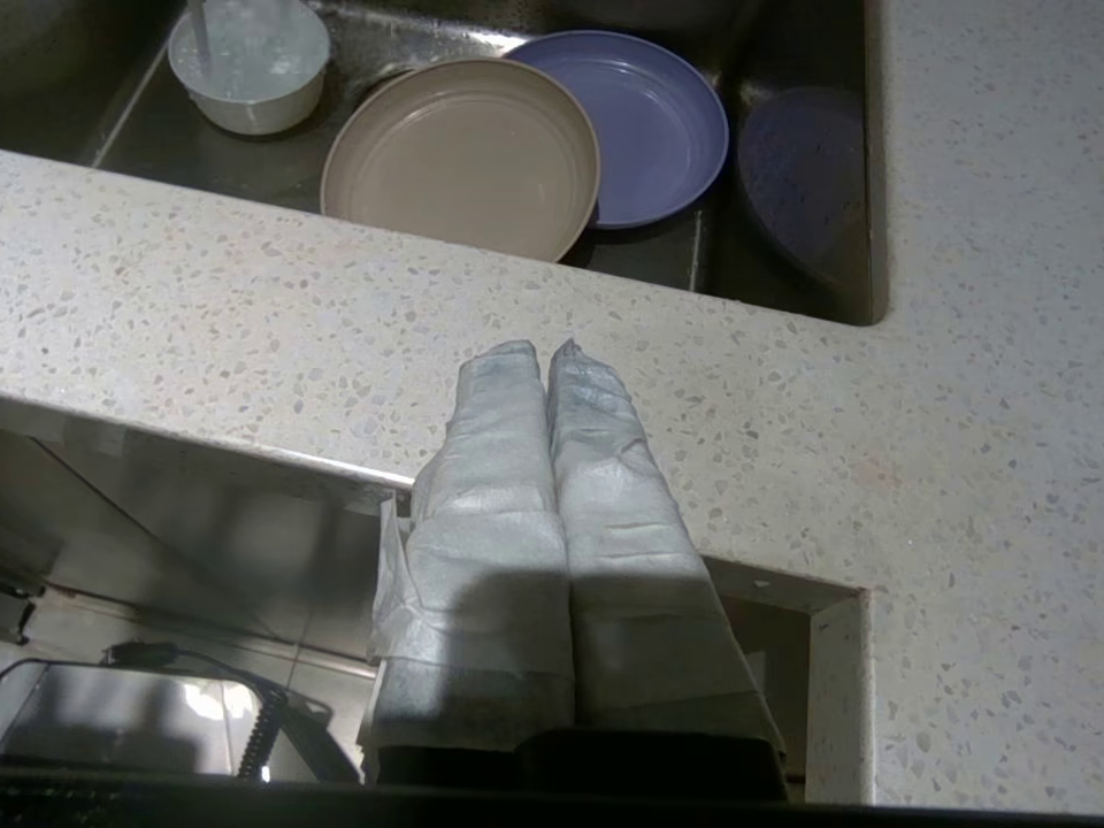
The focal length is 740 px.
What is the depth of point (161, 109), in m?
0.568
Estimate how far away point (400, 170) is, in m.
0.519
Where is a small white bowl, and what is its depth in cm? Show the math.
Location: (258, 96)
Edges: (170, 67), (324, 67)
Span in pixels = 324 - 170 = 154 px
Actual span ≈ 11.1 cm
Distance = focal length · actual span / span in pixels = 740 · 11.1 / 154 = 53.3 cm
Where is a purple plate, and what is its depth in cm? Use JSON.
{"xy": [656, 113], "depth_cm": 56.0}
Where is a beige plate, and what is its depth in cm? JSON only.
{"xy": [461, 162], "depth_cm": 51.5}
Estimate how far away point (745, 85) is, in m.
0.520
